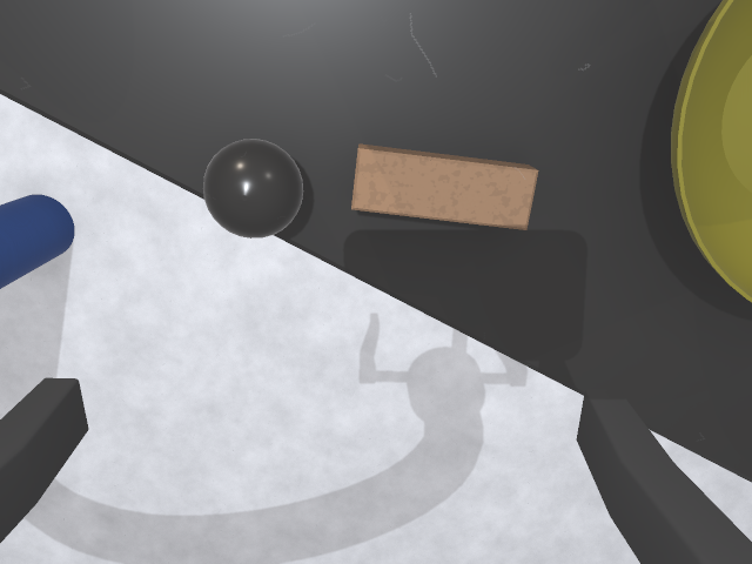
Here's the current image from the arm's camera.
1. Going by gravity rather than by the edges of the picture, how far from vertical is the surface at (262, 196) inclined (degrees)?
70
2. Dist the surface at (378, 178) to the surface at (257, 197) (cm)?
3.6
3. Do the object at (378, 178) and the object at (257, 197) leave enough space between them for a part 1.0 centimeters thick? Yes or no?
Yes
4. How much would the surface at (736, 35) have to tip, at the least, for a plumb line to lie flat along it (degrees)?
51
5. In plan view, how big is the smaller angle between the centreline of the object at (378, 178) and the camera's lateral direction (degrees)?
7
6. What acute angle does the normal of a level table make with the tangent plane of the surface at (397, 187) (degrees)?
90
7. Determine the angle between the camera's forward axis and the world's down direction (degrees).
18
